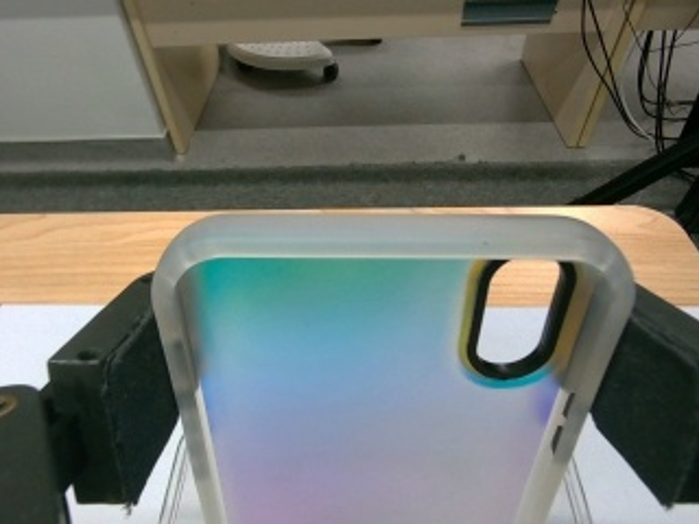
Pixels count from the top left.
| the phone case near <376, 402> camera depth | 79 mm |
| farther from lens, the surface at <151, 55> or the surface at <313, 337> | The surface at <151, 55> |
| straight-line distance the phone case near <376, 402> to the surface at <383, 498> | 29 mm |
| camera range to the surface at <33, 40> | 1147 mm |
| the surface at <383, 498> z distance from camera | 95 mm |
